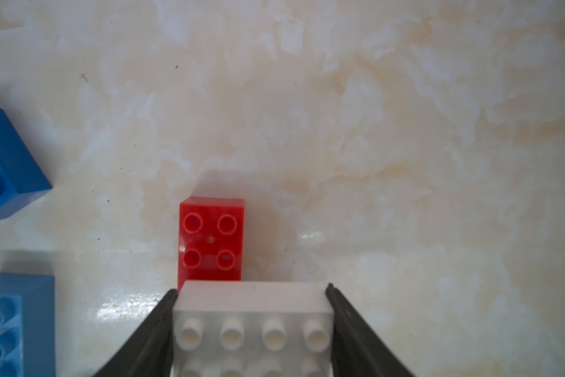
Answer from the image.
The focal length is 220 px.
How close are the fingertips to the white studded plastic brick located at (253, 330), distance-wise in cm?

roughly 1.9 cm

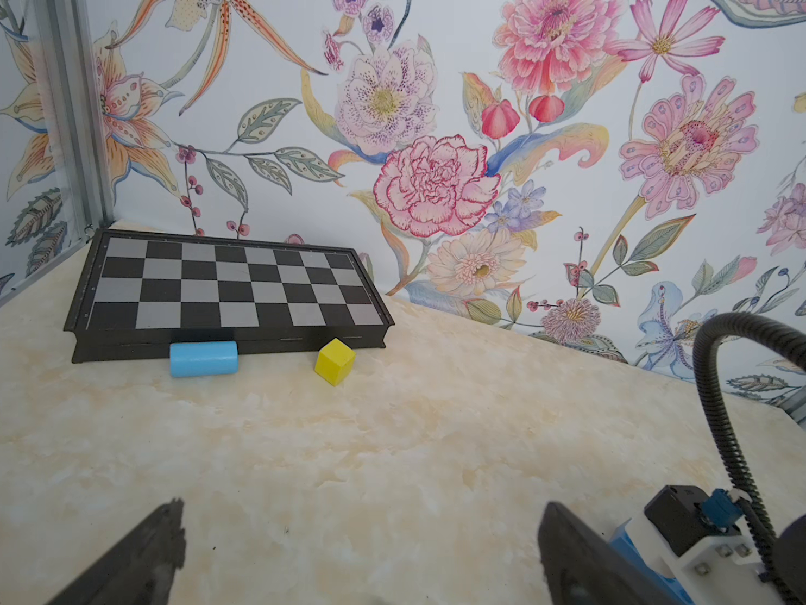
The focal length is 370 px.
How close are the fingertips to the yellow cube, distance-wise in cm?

roughly 28.2 cm

